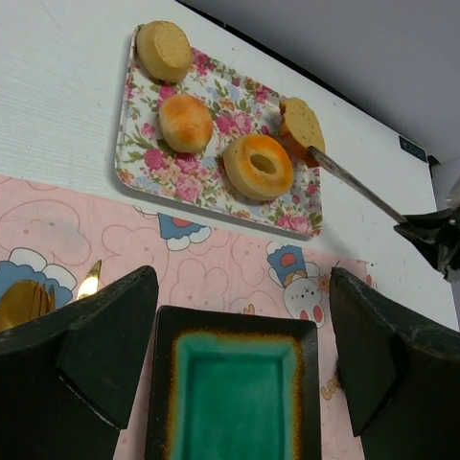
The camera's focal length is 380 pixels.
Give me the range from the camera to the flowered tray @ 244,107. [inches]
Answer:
roughly 20.5 in
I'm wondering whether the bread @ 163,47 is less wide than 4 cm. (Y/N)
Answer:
N
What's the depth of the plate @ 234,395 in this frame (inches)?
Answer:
roughly 15.2 in
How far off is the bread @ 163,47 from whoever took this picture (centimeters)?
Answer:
roughly 41.3 cm
